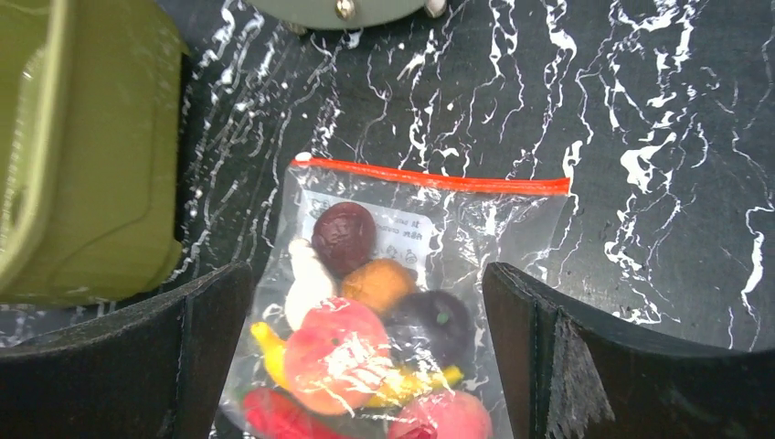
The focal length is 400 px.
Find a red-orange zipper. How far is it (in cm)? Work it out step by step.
Location: (453, 183)
Opposite edges: (332, 169), (568, 189)
Size in the image = sqrt((568 - 332)^2 + (189 - 169)^2) = 237 px
Physical size: about 22.1 cm
Distance = focal length * physical size / size in the image = 400 * 22.1 / 237 = 37.3 cm
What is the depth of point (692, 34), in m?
0.344
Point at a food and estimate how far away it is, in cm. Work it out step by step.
Location: (345, 229)
Opposite edges: (328, 208), (363, 264)
Size in the image = sqrt((363 - 328)^2 + (264 - 208)^2) = 66 px
Physical size: about 6.0 cm
Distance = focal length * physical size / size in the image = 400 * 6.0 / 66 = 36.4 cm
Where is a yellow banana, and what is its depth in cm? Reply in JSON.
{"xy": [408, 384], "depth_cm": 29.2}
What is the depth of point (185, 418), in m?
0.097
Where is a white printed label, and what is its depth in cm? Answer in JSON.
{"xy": [405, 229], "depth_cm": 36.9}
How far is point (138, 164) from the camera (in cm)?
36.4
